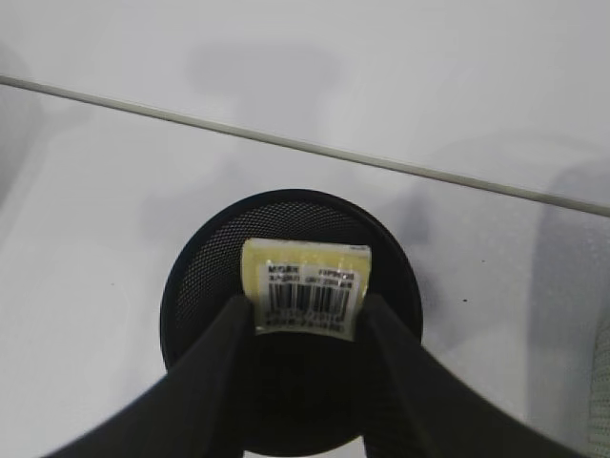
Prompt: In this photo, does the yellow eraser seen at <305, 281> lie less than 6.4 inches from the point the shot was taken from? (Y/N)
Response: Y

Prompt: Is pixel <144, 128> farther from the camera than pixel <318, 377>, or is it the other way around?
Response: pixel <144, 128>

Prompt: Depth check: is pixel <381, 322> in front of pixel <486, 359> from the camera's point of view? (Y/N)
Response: Y

